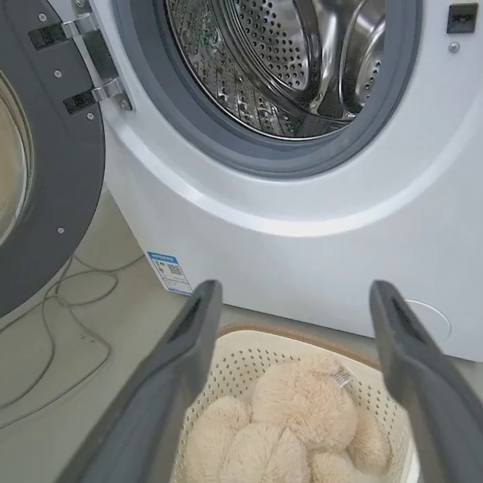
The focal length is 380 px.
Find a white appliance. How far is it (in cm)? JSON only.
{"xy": [325, 153], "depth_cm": 43.4}
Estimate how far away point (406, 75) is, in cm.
34.6
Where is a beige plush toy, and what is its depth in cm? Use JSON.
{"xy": [268, 462], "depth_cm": 41.3}
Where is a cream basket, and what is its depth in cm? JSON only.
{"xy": [254, 346], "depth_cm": 53.3}
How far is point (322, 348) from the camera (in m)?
0.49
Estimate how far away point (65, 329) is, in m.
0.81
